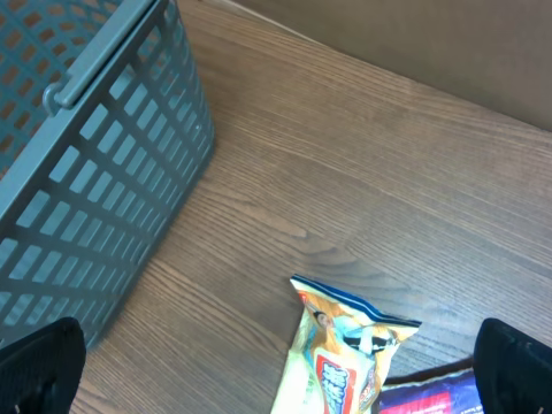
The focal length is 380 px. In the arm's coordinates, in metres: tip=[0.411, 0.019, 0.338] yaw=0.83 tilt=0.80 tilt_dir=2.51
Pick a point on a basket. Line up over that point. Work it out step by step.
Basket: at (58, 124)
Going straight down, the gripper lands at: (302, 340)
Gap right in the image ≈ -0.136 m
Gap up in the image ≈ 0.117 m
Image right, in the arm's axes = (cos(yaw), sin(yaw)) = (cos(0.83), sin(0.83)) = (0.675, 0.738)
Image up, in the arm's axes = (-sin(yaw), cos(yaw)) = (-0.738, 0.675)
Move = gap right × image right + gap up × image up = -0.136 × (0.675, 0.738) + 0.117 × (-0.738, 0.675) = (-0.178, -0.021) m
New position = tip + move = (0.411, 0.019) + (-0.178, -0.021) = (0.233, -0.002) m
Distance to move = √((-0.178)² + (-0.021)²) = 0.179 m
Lined up to begin with (within 0.02 m)? 0.179 ≥ 0.02, so no
